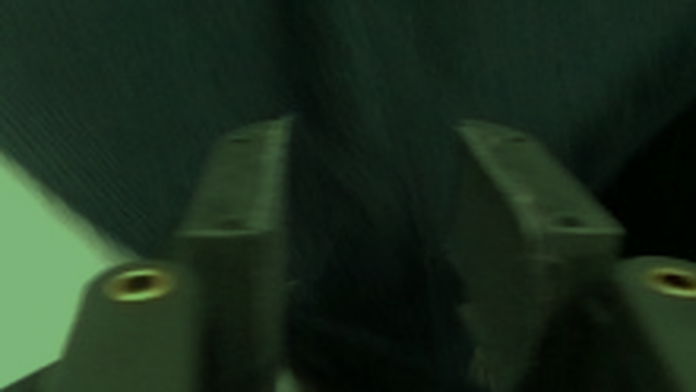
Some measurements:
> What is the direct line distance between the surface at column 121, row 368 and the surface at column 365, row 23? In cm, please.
12.9
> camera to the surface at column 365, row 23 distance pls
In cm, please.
17.5
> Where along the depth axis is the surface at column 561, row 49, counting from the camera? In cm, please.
20.2
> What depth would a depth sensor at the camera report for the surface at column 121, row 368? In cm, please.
6.3
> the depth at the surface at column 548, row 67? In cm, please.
20.0
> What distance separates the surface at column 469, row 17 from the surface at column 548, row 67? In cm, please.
2.9
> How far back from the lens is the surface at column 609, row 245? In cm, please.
8.3
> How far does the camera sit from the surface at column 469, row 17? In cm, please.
19.0
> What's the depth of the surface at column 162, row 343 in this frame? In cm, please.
6.7
